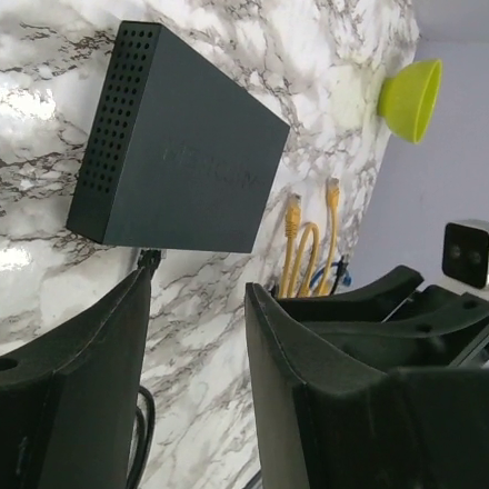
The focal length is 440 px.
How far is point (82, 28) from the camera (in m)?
0.181
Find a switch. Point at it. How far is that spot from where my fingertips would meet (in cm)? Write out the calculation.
Where the fingertips would meet: pixel (196, 291), depth ≈ 14.9 cm
Switch: pixel (180, 159), depth ≈ 22.2 cm
Ahead = object depth - fingertip depth = 22.2 - 14.9 = 7.3 cm
Right of the fingertips ≈ -1.1 cm
Down from the fingertips ≈ -5.8 cm
Straight-line distance = sqrt(ahead^2 + right^2 + down^2) = sqrt(7.3^2 + (-1.1)^2 + (-5.8)^2) = 9.4 cm
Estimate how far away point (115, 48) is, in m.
0.195
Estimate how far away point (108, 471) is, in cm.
8.9
